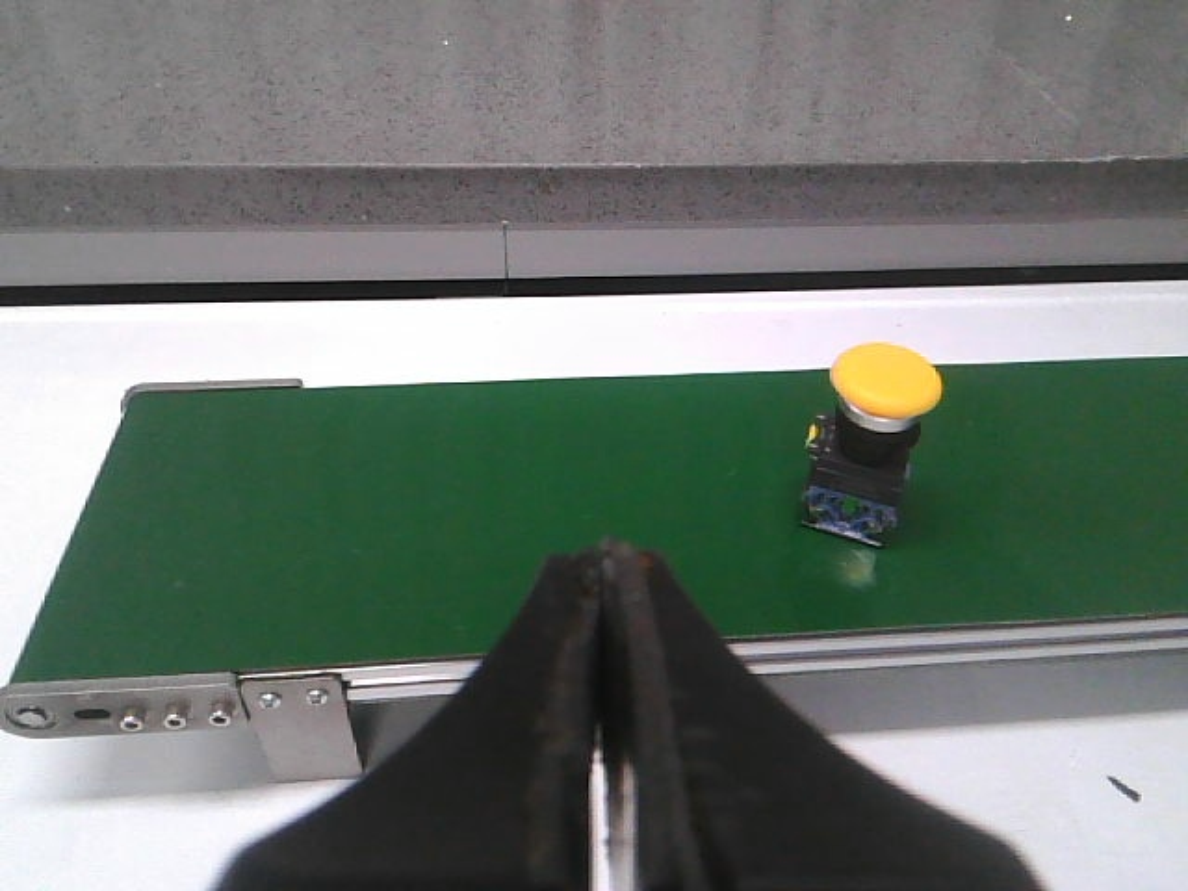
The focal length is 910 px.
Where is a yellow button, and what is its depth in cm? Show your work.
Location: (884, 379)
Opposite edges: (832, 367), (940, 394)
Apparent span = sqrt((940 - 832)^2 + (394 - 367)^2) = 111 px
Physical span: about 3.8 cm
Depth = focal length * physical span / apparent span = 910 * 3.8 / 111 = 31.2 cm
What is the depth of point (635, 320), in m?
0.586
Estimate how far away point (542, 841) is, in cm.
6.0
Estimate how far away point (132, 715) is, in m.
0.307
